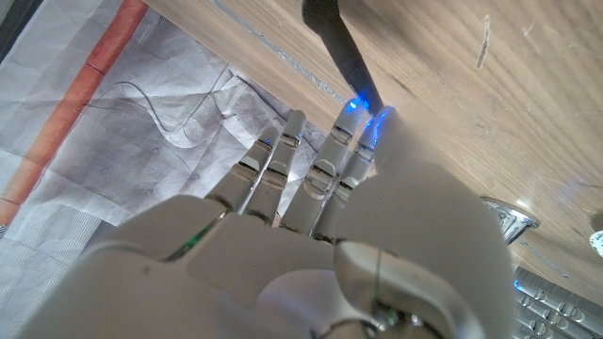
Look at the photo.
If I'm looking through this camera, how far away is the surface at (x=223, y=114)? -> 20.4 inches
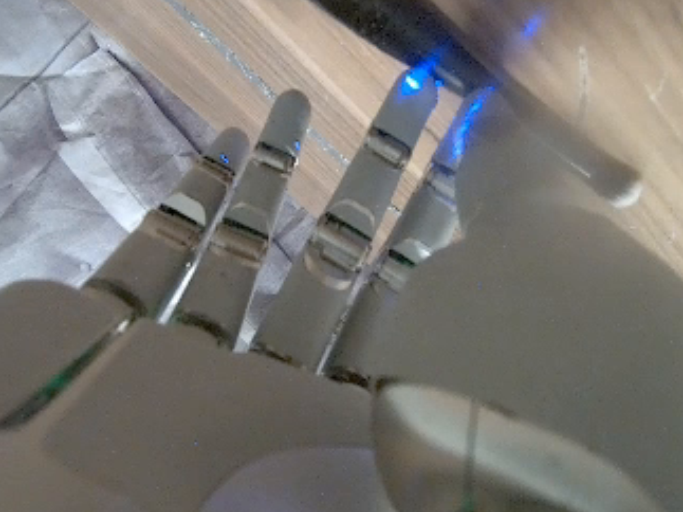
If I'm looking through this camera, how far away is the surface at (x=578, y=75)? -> 5.0 inches
